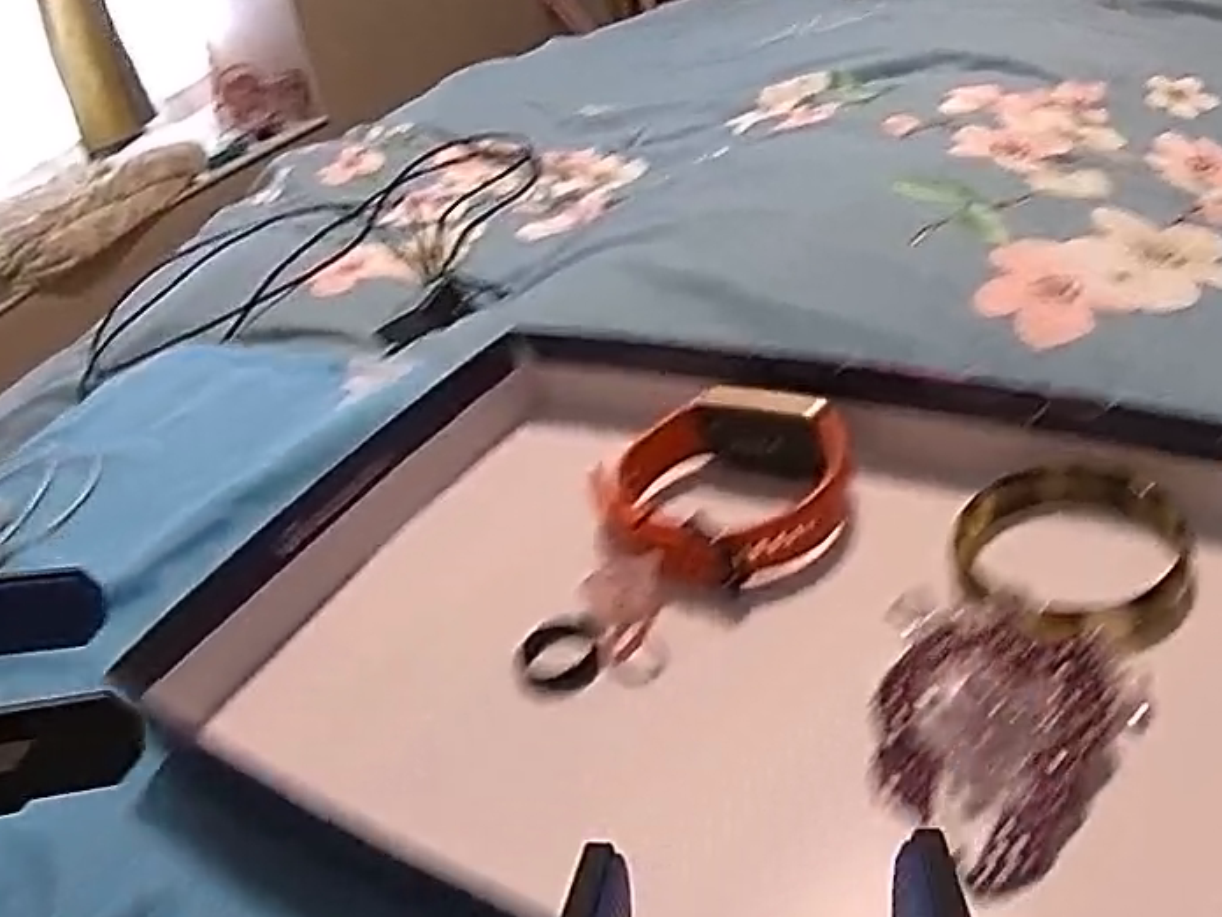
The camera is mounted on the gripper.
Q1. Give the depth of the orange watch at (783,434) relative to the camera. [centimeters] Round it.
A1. 30 centimeters

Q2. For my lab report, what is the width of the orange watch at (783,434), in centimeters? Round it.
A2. 7 centimeters

